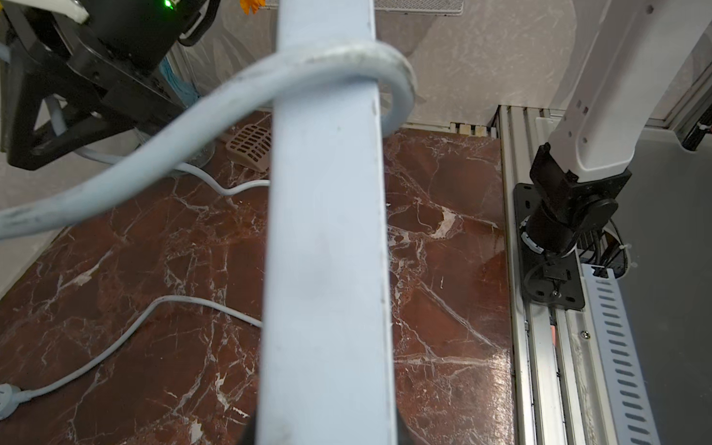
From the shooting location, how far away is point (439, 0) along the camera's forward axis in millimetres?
560

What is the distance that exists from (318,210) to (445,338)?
0.390 m

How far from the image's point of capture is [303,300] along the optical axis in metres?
0.064

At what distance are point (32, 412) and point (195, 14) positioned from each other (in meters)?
0.466

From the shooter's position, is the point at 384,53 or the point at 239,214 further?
the point at 239,214

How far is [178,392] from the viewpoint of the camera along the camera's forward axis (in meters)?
0.365

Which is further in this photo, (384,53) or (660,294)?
(660,294)

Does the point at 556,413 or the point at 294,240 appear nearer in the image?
the point at 294,240

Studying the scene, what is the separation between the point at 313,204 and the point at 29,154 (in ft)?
0.765

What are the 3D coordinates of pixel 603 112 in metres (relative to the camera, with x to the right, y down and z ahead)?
(0.219, -0.091, 0.316)

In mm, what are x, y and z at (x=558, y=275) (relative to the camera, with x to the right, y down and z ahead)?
(260, 65, 447)

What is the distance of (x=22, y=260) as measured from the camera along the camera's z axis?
0.480 metres

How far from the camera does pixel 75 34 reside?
145mm

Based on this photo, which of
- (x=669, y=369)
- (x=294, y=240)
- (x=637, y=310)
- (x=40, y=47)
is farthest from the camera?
(x=637, y=310)

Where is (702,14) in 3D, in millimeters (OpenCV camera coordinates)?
(245, -138, 260)

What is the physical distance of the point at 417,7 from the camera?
22.39 inches

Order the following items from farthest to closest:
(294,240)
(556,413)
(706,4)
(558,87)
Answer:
(558,87), (556,413), (706,4), (294,240)

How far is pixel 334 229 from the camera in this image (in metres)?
0.066

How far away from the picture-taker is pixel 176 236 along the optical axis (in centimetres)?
50.2

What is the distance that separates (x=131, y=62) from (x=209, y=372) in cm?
33.2

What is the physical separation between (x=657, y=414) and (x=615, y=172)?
0.797ft

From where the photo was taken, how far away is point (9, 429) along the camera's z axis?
0.335 meters

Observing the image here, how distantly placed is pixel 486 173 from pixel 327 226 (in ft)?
1.890
